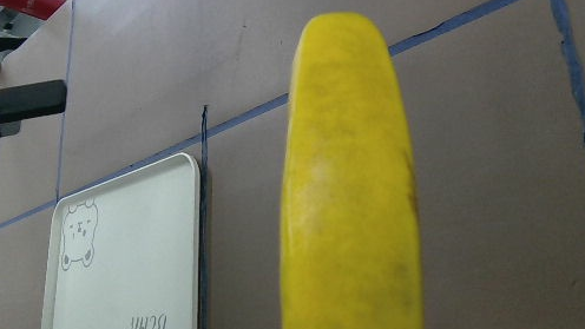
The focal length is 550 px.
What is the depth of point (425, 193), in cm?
41.7
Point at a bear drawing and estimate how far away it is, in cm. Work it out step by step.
Position in the image: (81, 218)
Edges: (78, 260), (80, 204)
Apparent size = sqrt((80 - 78)^2 + (260 - 204)^2) = 56 px
Physical size ≈ 8.5 cm
Depth = focal length * physical size / apparent size = 550 * 8.5 / 56 = 83.5 cm
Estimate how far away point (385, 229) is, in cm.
11.8
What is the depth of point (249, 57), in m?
0.61
